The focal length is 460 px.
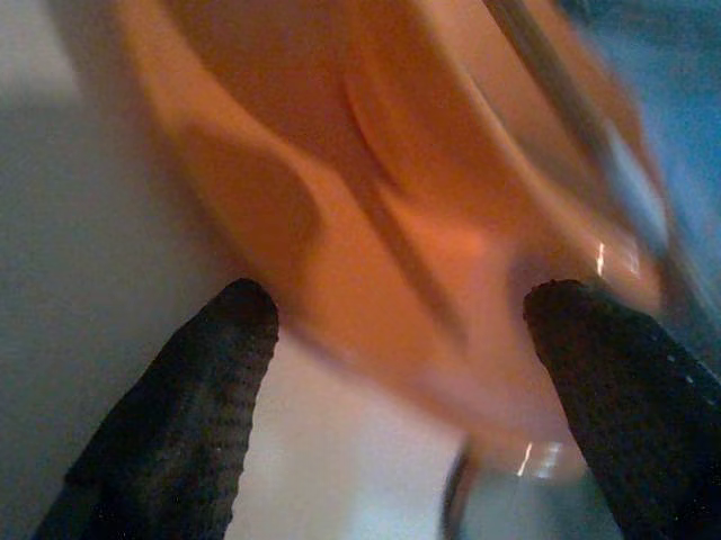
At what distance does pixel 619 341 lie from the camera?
2.95 inches

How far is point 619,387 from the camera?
7.2cm

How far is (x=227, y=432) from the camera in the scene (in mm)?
73

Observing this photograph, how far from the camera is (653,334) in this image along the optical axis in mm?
74

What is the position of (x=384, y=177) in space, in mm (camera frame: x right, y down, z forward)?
(6, -27, 134)

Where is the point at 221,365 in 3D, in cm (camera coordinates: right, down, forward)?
(-2.2, 1.5, 7.1)

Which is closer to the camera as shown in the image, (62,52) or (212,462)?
(212,462)

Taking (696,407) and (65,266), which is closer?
(696,407)

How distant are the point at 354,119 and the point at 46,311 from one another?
8.8 cm

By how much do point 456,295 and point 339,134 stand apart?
58mm

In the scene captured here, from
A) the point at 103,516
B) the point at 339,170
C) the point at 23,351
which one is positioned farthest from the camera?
the point at 339,170

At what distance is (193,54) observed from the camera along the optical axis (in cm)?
10.6

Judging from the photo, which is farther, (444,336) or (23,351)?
(444,336)

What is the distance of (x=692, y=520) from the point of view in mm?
57

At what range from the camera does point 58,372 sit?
8.1cm

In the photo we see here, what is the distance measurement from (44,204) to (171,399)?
5.2 cm

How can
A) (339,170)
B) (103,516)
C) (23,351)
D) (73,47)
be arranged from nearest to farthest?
(103,516) < (23,351) < (73,47) < (339,170)

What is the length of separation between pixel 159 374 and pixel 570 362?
0.232ft

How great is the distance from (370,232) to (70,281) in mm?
72

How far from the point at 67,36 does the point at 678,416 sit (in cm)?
13.3

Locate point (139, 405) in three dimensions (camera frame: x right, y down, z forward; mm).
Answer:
(-31, 19, 62)

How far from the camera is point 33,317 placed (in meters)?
0.081

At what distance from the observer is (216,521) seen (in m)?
0.070
